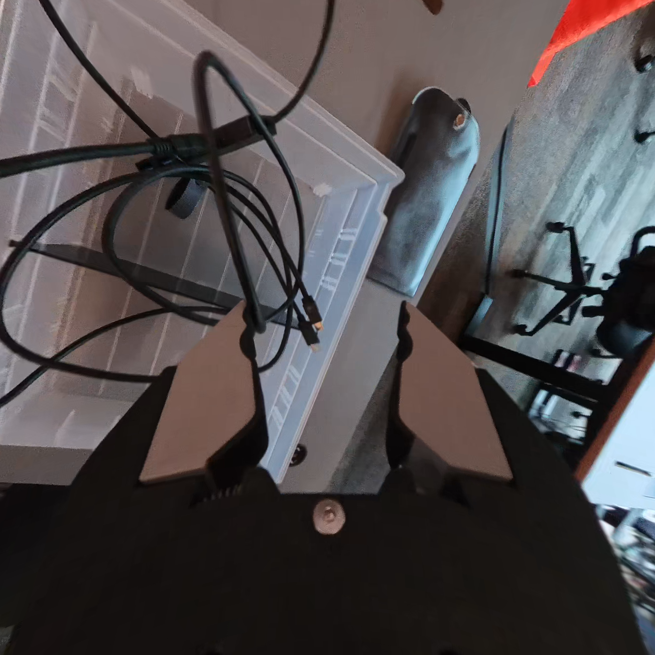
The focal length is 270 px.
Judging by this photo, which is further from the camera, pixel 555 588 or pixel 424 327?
pixel 424 327

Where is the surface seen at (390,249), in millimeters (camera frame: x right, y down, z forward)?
(75, -94, 330)

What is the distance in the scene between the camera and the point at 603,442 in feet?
2.975

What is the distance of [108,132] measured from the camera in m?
0.210

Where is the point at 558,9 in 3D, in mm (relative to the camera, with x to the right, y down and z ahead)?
(285, -392, 338)

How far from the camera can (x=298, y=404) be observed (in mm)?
241

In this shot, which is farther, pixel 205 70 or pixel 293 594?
pixel 205 70

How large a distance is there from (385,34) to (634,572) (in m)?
6.165

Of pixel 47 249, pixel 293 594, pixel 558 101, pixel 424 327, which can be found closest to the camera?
pixel 293 594

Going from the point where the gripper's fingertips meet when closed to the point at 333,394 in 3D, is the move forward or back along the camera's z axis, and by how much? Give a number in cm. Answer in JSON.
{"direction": "forward", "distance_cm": 21.4}

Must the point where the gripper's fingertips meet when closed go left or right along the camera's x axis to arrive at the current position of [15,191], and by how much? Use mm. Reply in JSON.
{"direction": "left", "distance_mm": 165}

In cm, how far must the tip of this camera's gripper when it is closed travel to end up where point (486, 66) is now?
38.6

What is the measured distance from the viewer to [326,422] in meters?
0.375

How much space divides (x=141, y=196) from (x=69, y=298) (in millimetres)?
104

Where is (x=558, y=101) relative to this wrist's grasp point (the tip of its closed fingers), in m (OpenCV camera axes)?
(1.136, -1.098, 1.198)

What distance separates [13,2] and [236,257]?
0.455 feet

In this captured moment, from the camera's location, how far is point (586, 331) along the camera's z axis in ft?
6.809

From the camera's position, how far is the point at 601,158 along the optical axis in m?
1.603

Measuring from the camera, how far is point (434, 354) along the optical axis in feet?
0.314

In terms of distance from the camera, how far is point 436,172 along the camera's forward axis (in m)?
0.321

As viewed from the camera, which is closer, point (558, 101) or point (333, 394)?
point (333, 394)

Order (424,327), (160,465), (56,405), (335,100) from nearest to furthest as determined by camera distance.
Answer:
(160,465) → (424,327) → (56,405) → (335,100)

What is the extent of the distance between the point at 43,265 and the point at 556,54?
2.052 metres

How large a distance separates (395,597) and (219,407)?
5.6 centimetres

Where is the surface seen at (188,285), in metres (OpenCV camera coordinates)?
(-0.123, -0.037, 0.243)

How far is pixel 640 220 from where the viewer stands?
1.959 m

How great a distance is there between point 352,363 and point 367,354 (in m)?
0.025
